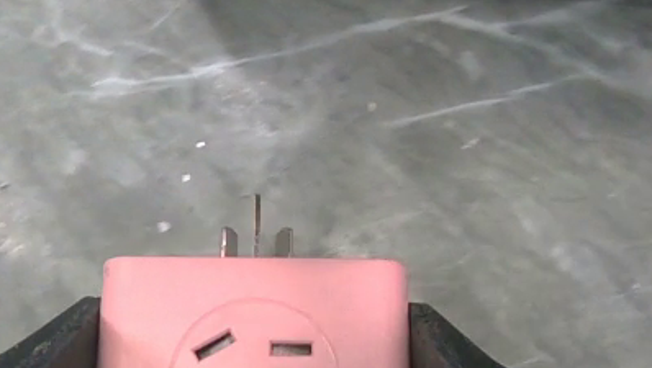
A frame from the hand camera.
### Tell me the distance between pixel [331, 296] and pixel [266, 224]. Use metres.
0.079 m

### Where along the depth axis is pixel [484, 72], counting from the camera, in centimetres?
20.8 cm

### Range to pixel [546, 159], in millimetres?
201 mm

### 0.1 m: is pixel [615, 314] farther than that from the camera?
yes

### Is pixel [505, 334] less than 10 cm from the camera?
no

